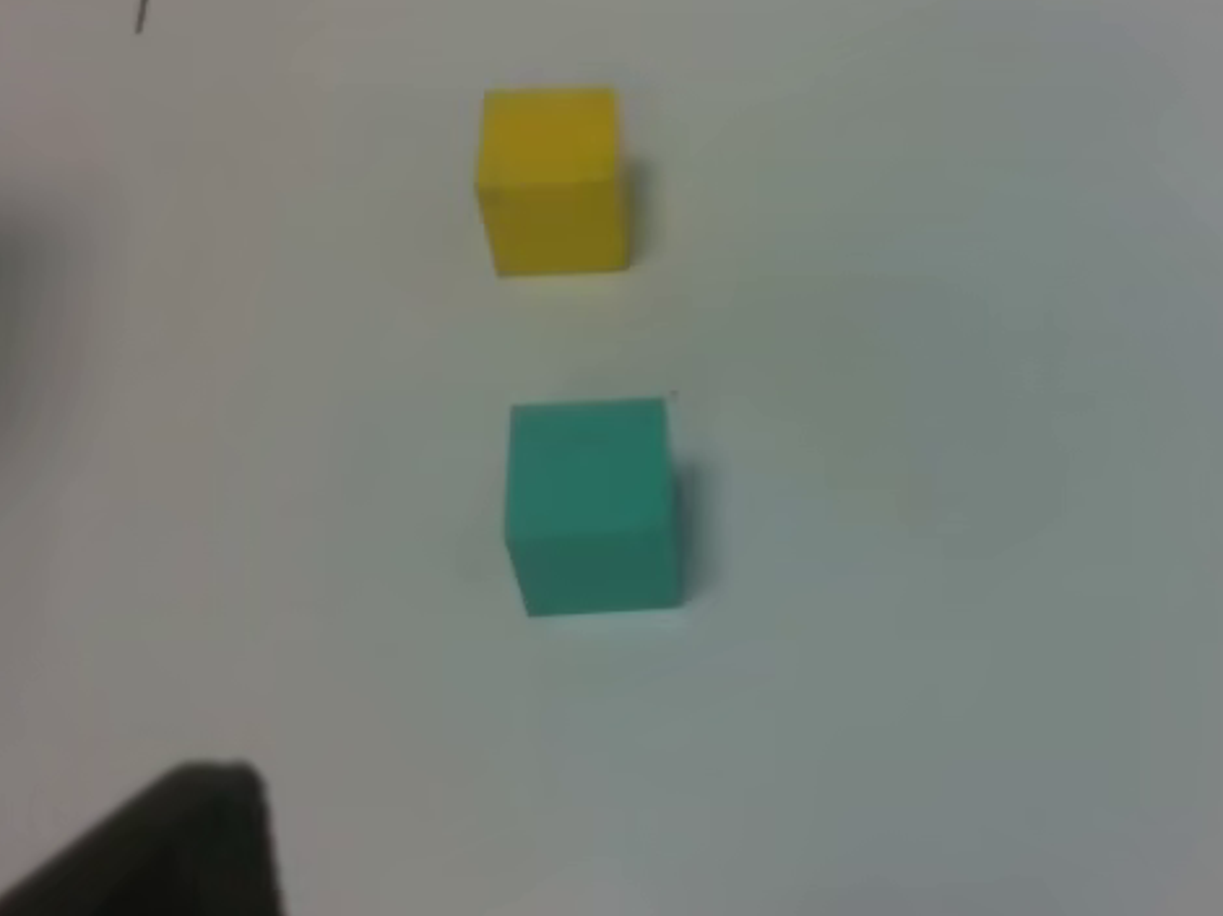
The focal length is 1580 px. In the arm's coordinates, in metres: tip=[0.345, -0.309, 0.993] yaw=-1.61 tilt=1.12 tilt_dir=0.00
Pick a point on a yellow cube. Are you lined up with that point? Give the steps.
Yellow cube: pixel (555, 183)
Going straight down, the gripper lands: below the image
Gap right in the image ≈ -0.069 m
Gap up in the image ≈ 0.294 m
Image right, in the arm's axes = (cos(yaw), sin(yaw)) = (cos(-1.61), sin(-1.61)) = (-0.039, -0.999)
Image up, in the arm's axes = (-sin(yaw), cos(yaw)) = (0.999, -0.039)
Move = gap right × image right + gap up × image up = -0.069 × (-0.039, -0.999) + 0.294 × (0.999, -0.039) = (0.296, 0.057) m
Goal = tip + move = (0.345, -0.309) + (0.296, 0.057) = (0.641, -0.252) m
Distance to move = √(0.296² + 0.057²) = 0.301 m
Lined up (within 0.02 m)? 0.301 ≥ 0.02, so no
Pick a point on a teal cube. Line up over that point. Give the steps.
Teal cube: pixel (589, 503)
Going straight down, the gripper lands: below the image
Gap right in the image ≈ -0.053 m
Gap up in the image ≈ 0.178 m
Image right, in the arm's axes = (cos(yaw), sin(yaw)) = (cos(-1.61), sin(-1.61)) = (-0.039, -0.999)
Image up, in the arm's axes = (-sin(yaw), cos(yaw)) = (0.999, -0.039)
Move = gap right × image right + gap up × image up = -0.053 × (-0.039, -0.999) + 0.178 × (0.999, -0.039) = (0.180, 0.046) m
Goal = tip + move = (0.345, -0.309) + (0.180, 0.046) = (0.525, -0.263) m
Distance to move = √(0.180² + 0.046²) = 0.186 m
Lined up before the move (within 0.02 m)? 0.186 ≥ 0.02, so no
